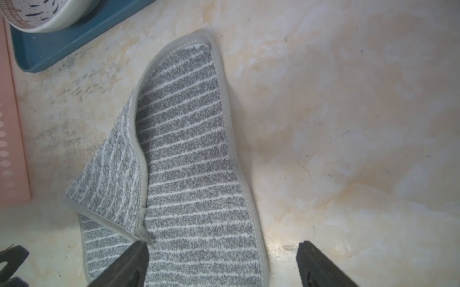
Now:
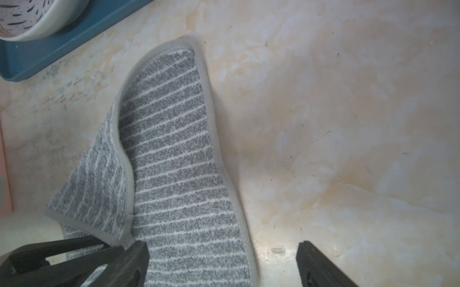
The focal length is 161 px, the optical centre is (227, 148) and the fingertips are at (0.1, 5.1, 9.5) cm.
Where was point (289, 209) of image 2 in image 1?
[302, 208]
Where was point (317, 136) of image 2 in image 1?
[335, 135]
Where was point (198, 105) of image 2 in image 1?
[213, 100]
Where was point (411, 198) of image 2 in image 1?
[430, 202]
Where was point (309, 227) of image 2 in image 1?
[323, 226]
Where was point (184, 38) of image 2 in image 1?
[201, 31]
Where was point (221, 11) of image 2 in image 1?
[239, 4]
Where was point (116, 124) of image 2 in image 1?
[134, 118]
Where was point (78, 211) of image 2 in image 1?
[92, 202]
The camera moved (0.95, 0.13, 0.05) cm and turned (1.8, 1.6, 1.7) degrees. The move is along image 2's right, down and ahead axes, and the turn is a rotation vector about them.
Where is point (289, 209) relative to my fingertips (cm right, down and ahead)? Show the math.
Same point in image 1: (302, 208)
Lens distortion: small
With the camera's turn undone = (302, 208) rotated by (-1.8, -1.6, -1.7) degrees = (299, 211)
Disparity in x = 299 − 289 = 10 px
Pixels from centre = 299 − 227 = 72 px
Depth = (focal length × move right − pixels from centre × move ahead) ÷ disparity = (161 × 0.95 − 72 × 0.05) ÷ 10 = (152.95 − 3.6) ÷ 10 = 149.35 ÷ 10 = 14.9 cm
Right of the camera ≈ 5.7 cm
Down from the camera ≈ 5.3 cm
From the fingertips = (right, down, depth) − fingertips = (5.7, 5.3, 14.9) − (0.1, 5.1, 9.5) = (5.6, 0.2, 5.4) cm
Between the fingers? no
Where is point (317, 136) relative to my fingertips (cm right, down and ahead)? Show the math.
Same point in image 1: (335, 135)
Lens distortion: small
With the camera's turn undone = (335, 135) rotated by (-1.8, -1.6, -1.7) degrees = (328, 137)
Disparity in x = 328 − 317 = 11 px
Pixels from centre = 328 − 227 = 101 px
Depth = (focal length × move right − pixels from centre × move ahead) ÷ disparity = (161 × 0.95 − 101 × 0.05) ÷ 11 = (152.95 − 5.05) ÷ 11 = 147.9 ÷ 11 = 13.4 cm
Right of the camera = (x − centre x) × depth ÷ focal length = (317 − 227) × 13.4 ÷ 161 = 7.5 cm
Down from the camera = (y − centre y) × depth ÷ focal length = (136 − 148) × 13.4 ÷ 161 = -1.0 cm
From the fingertips = (right, down, depth) − fingertips = (7.5, -1.0, 13.4) − (0.1, 5.1, 9.5) = (7.4, -6.1, 3.9) cm
Between the fingers? no
